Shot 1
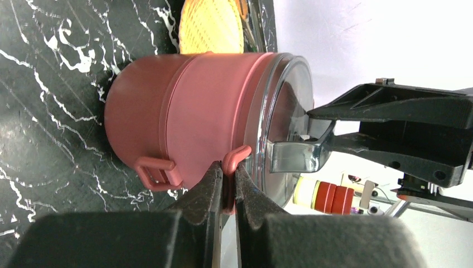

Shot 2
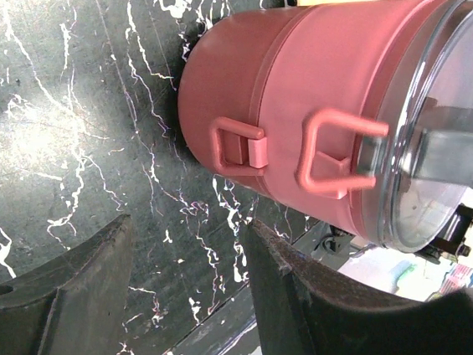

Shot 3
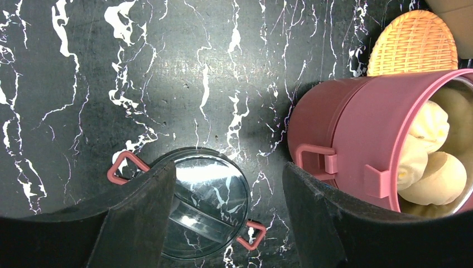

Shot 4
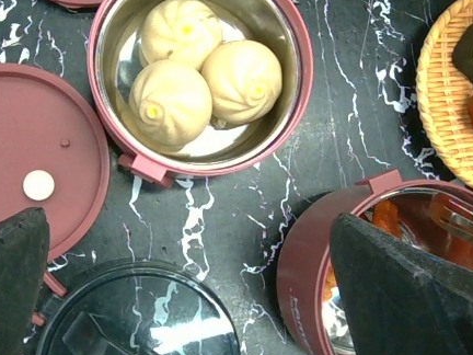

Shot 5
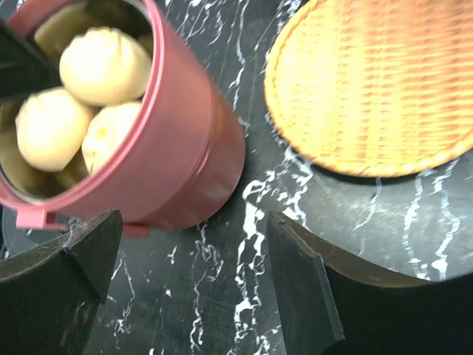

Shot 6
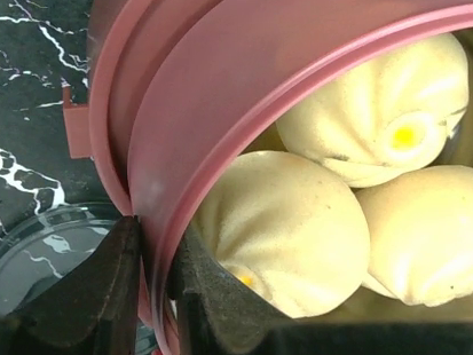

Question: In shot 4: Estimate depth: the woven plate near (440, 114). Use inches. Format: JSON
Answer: {"estimate_in": 15.4}

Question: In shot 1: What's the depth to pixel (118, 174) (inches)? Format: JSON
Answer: {"estimate_in": 11.1}

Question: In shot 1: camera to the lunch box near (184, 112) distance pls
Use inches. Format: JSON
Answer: {"estimate_in": 7.4}

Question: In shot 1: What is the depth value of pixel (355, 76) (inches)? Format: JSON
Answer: {"estimate_in": 26.8}

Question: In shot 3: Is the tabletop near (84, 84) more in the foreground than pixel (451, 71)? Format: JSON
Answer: {"estimate": false}

